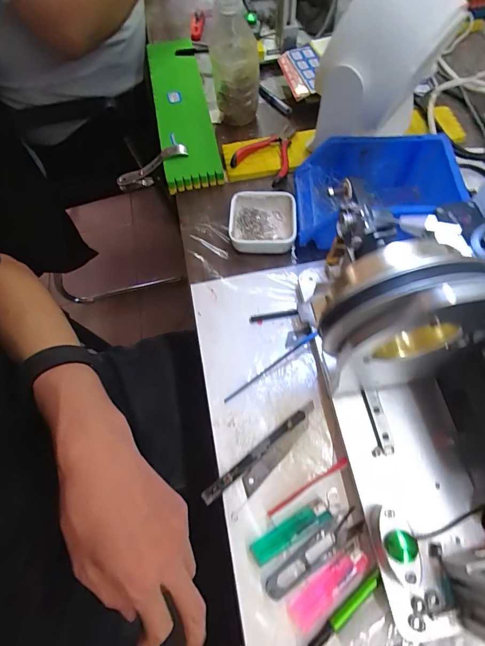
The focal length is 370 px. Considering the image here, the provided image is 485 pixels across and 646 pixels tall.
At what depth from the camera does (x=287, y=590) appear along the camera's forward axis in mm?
319

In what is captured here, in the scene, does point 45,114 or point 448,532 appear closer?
point 448,532

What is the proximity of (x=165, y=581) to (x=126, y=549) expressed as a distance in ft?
0.11

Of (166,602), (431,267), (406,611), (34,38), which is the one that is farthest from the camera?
(34,38)

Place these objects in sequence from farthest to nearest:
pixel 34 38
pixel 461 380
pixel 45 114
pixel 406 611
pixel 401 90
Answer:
1. pixel 45 114
2. pixel 34 38
3. pixel 401 90
4. pixel 461 380
5. pixel 406 611

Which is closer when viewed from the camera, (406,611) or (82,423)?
(82,423)

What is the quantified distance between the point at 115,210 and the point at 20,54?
78.4cm

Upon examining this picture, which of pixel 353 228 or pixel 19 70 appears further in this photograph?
pixel 19 70

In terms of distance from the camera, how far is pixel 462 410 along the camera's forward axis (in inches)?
13.82

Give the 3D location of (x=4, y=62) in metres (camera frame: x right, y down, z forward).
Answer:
(-0.445, -0.488, 0.694)

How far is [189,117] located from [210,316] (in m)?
0.34

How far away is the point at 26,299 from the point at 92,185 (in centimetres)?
57.4

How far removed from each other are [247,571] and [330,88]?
530 mm

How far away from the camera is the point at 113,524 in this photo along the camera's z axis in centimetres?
24.8

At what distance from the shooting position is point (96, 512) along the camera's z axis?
24.9 centimetres

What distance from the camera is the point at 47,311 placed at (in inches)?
13.67

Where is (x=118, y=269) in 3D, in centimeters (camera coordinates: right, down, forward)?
(-50.2, -21.8, 150.6)

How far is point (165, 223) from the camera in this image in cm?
140.7

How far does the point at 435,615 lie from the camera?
0.29 metres

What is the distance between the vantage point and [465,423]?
0.35 m

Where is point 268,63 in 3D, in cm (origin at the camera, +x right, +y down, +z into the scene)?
(4.6, -45.5, 65.1)

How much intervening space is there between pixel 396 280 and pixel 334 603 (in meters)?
0.28

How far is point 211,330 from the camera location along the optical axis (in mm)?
434
